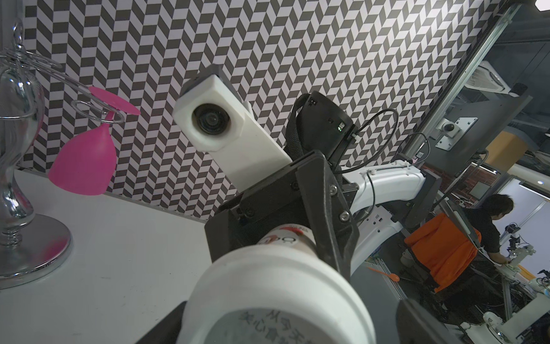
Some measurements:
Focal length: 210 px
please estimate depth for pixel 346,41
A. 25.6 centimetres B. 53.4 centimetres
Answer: B
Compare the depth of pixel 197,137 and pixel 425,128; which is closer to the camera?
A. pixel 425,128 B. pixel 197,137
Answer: B
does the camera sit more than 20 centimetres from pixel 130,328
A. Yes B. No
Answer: A
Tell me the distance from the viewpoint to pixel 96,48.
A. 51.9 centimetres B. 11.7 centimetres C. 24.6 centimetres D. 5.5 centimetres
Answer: A
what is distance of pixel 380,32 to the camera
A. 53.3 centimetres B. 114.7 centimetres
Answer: A
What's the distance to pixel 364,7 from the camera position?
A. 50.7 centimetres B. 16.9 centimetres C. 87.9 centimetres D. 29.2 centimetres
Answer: A
